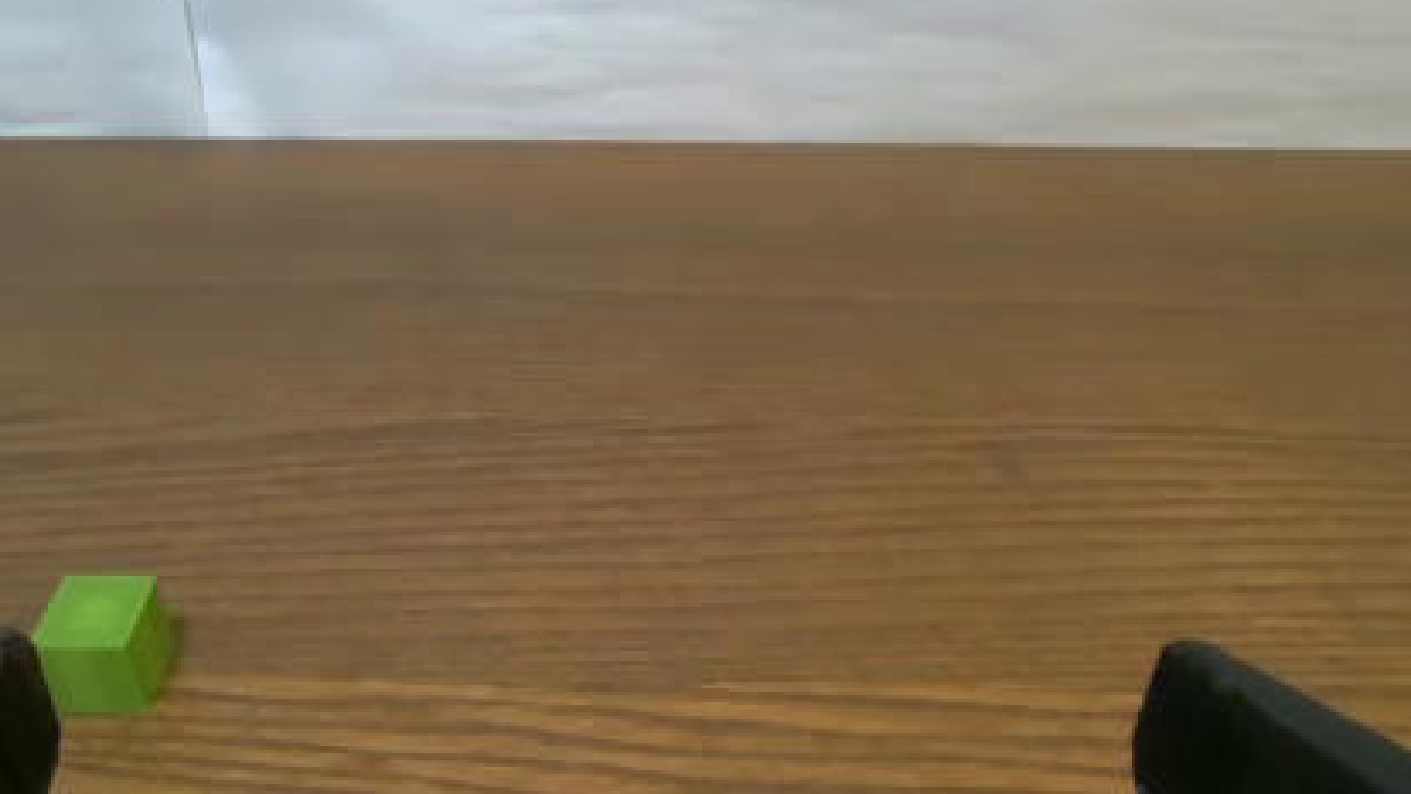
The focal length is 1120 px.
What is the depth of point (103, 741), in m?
0.293
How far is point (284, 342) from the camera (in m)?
0.459
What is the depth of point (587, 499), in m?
0.376
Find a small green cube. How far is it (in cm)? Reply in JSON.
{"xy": [103, 635], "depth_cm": 28.9}
